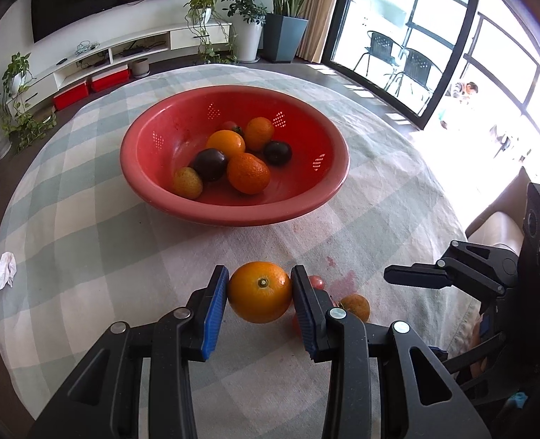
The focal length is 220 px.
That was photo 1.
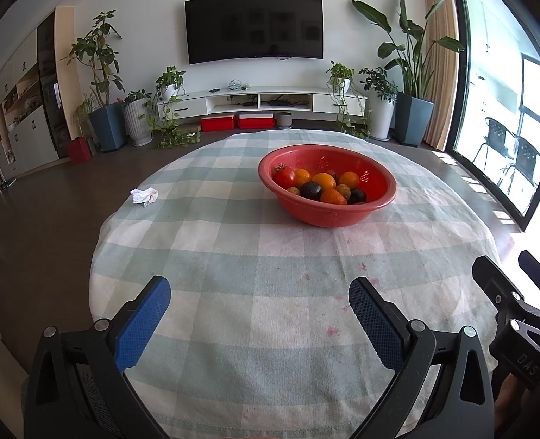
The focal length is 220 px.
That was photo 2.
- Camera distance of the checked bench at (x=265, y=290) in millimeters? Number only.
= 213
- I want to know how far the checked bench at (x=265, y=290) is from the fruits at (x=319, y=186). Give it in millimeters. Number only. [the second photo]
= 161
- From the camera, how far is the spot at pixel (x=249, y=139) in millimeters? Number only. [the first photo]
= 220
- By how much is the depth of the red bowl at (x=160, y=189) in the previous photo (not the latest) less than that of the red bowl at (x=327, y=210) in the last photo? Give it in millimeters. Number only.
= 98
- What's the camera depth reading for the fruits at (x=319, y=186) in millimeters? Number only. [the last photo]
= 296
